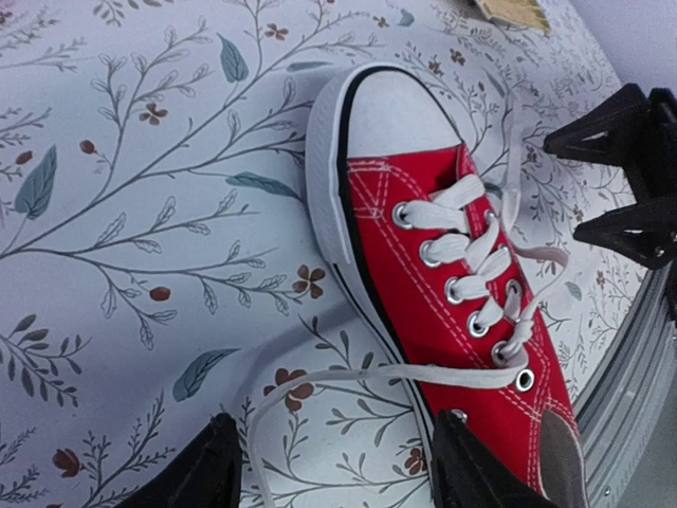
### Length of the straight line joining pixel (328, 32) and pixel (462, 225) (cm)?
That's roughly 14.6 cm.

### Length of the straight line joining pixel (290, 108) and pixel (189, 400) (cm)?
That's roughly 14.0 cm.

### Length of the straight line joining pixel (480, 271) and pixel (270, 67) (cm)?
That's roughly 14.3 cm.

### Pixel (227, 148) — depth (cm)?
Depth: 15.2 cm.

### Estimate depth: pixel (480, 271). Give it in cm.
Pixel (480, 271) sits about 13.1 cm away.

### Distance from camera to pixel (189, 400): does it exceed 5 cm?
Yes

